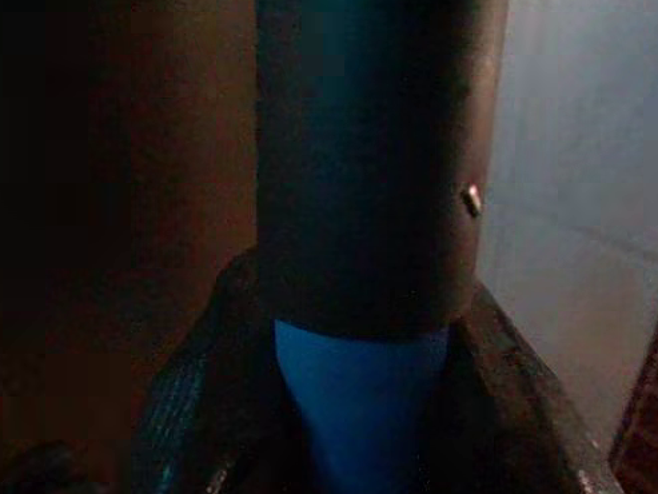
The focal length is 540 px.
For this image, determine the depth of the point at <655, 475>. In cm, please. 49.1 centimetres.
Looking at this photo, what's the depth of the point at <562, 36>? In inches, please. 18.8 inches.
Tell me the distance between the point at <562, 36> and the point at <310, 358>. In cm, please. 50.3 centimetres.
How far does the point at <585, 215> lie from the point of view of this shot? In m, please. 0.498 metres.
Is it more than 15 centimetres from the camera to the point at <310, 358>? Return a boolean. False
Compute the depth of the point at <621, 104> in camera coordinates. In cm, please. 44.8 centimetres.
